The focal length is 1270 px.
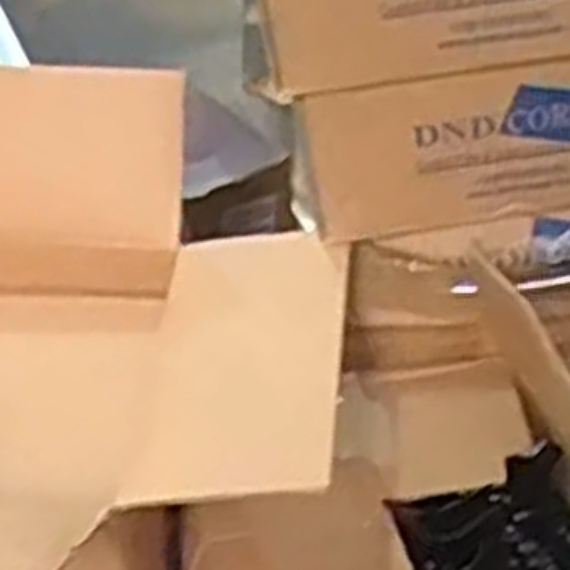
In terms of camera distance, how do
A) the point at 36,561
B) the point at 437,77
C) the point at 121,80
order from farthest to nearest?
1. the point at 121,80
2. the point at 437,77
3. the point at 36,561

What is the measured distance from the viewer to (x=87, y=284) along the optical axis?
1008 mm

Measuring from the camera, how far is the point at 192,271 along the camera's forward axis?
0.97 meters

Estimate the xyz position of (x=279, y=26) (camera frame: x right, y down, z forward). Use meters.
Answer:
(-0.004, -0.173, 0.852)

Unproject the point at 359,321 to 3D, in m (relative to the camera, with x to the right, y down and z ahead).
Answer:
(0.062, 0.030, 1.054)

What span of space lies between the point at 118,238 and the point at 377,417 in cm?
25.1

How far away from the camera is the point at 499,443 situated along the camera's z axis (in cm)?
98.8

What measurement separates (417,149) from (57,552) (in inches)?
15.06

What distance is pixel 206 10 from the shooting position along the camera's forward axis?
76.02 inches

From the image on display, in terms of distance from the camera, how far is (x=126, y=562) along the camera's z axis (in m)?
0.84

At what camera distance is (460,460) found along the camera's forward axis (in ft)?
3.22

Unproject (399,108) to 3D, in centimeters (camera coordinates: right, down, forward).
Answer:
(8.1, -12.4, 88.7)

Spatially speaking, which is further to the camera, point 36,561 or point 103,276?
point 103,276

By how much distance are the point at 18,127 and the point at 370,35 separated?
31.2 cm

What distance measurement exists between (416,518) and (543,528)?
9.2 cm

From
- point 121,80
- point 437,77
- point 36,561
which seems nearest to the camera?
point 36,561

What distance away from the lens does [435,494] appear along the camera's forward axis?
37.87 inches

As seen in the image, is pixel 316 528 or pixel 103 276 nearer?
pixel 316 528

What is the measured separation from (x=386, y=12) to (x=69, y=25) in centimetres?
127.9

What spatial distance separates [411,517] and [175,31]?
1.21m

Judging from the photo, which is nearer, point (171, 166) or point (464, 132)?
point (464, 132)

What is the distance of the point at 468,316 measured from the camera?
41.02 inches

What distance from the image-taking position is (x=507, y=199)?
3.086 ft
